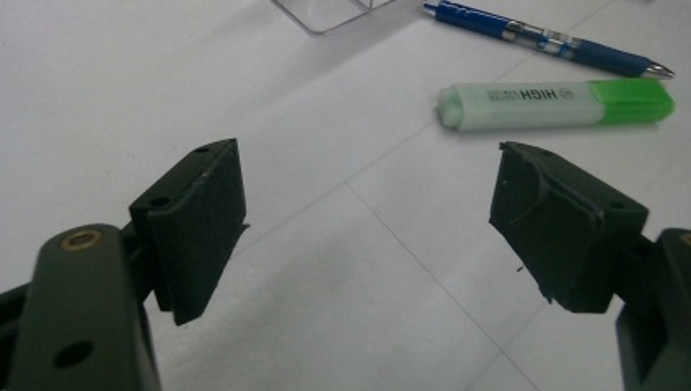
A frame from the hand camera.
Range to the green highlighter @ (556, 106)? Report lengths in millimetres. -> 175 mm.
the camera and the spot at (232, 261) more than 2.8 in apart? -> Yep.
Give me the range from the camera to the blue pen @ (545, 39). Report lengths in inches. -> 8.2 in.
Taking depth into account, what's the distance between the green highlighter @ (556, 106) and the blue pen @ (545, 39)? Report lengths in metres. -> 0.060 m.
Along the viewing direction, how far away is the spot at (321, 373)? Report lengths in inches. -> 4.9 in.
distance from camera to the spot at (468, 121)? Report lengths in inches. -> 6.8 in.
